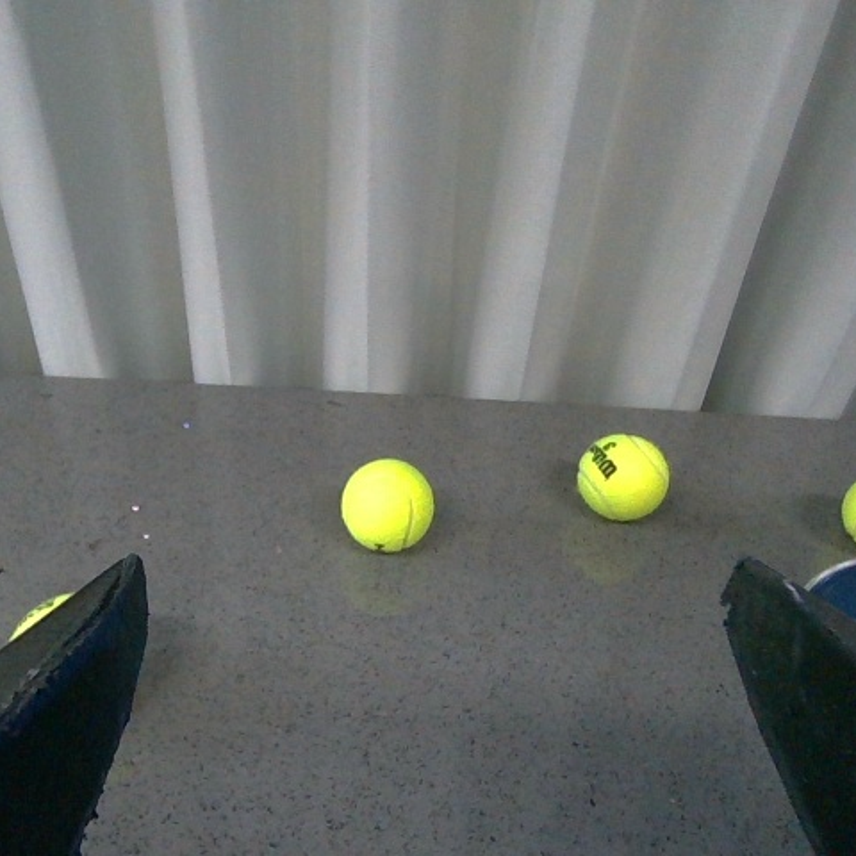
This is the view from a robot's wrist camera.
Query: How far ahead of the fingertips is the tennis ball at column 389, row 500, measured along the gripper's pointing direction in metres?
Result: 0.331 m
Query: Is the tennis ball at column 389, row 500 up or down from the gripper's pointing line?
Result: down
